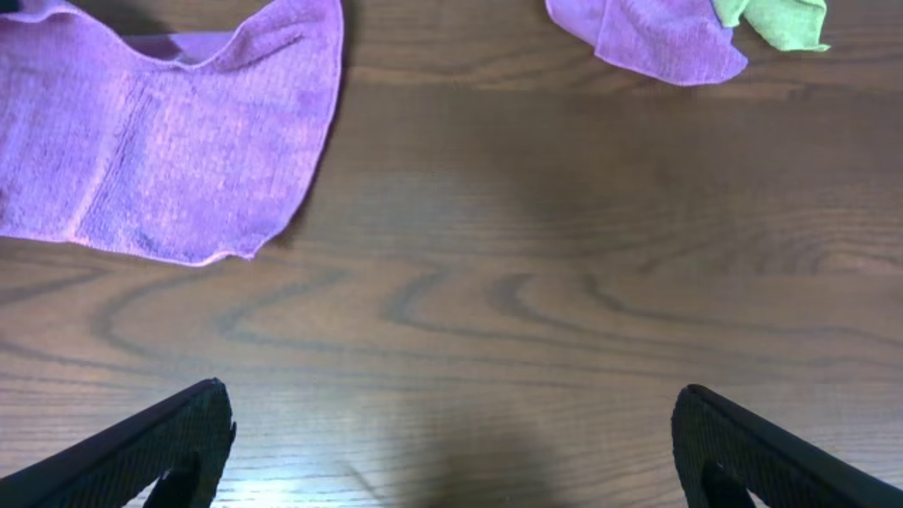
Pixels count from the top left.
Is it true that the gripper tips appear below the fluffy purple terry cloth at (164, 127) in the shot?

Yes.

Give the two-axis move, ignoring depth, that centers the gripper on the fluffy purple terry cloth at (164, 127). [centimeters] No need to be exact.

That's 25 cm to the left and 0 cm up.

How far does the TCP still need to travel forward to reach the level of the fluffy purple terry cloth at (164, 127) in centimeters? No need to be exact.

The fluffy purple terry cloth at (164, 127) is 34 cm ahead.

